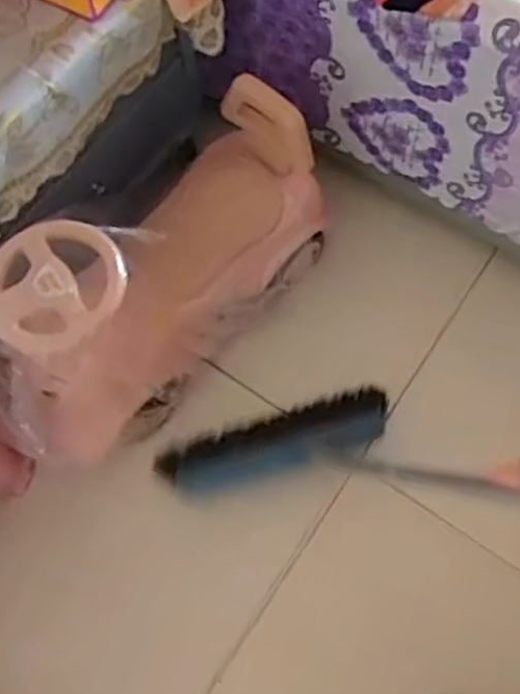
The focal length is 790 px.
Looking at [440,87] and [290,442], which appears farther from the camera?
[290,442]

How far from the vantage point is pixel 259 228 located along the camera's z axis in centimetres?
109.1

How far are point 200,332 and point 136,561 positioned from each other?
0.35 meters

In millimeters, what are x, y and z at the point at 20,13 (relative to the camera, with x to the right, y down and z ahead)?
(-284, -395, 912)

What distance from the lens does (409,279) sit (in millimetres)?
1252

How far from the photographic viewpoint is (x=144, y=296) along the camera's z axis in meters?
1.01

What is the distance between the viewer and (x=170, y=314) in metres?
1.06

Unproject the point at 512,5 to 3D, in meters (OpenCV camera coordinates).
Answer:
(0.302, -0.407, 0.902)

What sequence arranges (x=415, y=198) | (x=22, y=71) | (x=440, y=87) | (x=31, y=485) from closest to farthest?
(x=22, y=71) < (x=440, y=87) < (x=31, y=485) < (x=415, y=198)

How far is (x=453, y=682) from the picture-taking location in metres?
1.17

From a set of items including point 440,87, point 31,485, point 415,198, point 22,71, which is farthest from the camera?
point 415,198

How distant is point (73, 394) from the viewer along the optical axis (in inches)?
40.78

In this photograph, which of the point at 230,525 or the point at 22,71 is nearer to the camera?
the point at 22,71

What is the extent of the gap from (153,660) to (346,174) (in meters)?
0.79

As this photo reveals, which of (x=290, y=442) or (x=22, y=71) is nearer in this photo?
(x=22, y=71)

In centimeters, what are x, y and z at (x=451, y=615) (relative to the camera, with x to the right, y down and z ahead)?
(29.0, 40.2, 121.8)

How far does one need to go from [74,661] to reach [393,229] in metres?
0.78

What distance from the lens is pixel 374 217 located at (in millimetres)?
1252

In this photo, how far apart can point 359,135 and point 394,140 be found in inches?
2.61

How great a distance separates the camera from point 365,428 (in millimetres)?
1208

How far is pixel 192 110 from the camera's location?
49.74 inches

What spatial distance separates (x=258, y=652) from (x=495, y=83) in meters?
0.85

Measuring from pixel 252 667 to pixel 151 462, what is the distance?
1.053 ft
